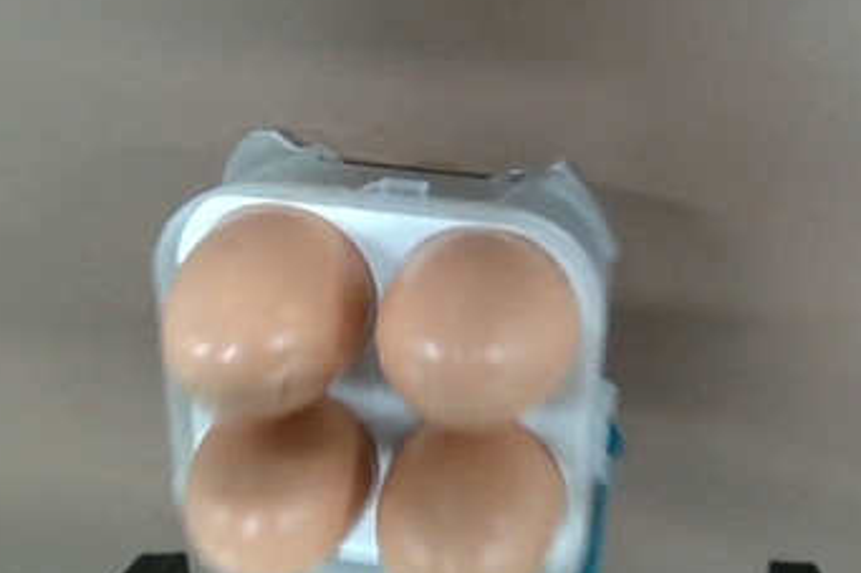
Q: How wide must the gripper open to fit around the brown egg at (268, 309) in centimeters? Number only.
A: 4.2
